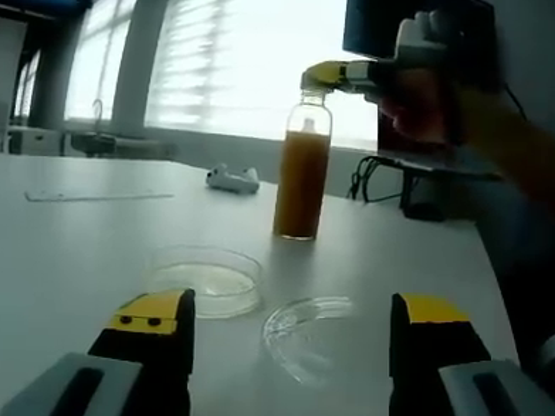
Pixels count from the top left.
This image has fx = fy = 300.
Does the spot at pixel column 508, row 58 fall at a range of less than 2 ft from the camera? no
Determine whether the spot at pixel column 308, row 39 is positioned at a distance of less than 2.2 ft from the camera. no
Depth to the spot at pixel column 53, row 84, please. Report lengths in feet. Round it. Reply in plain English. The spot at pixel column 53, row 84 is at a depth of 11 ft.
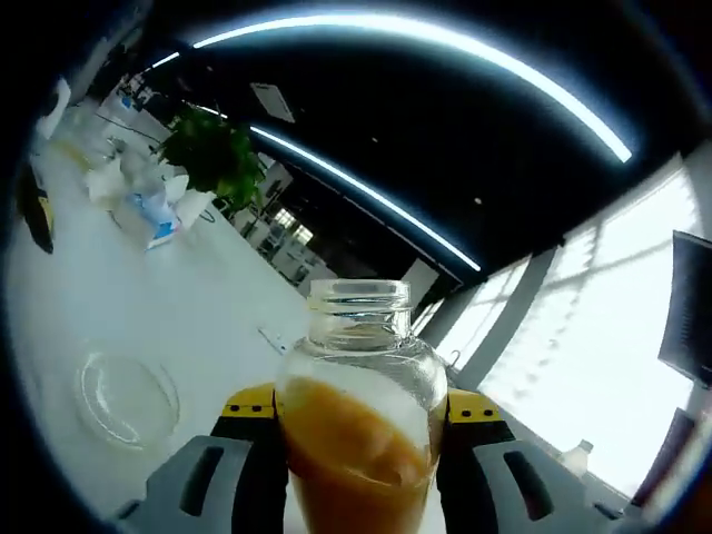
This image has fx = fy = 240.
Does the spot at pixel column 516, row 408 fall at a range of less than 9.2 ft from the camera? yes
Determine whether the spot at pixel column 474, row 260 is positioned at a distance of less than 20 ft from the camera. yes
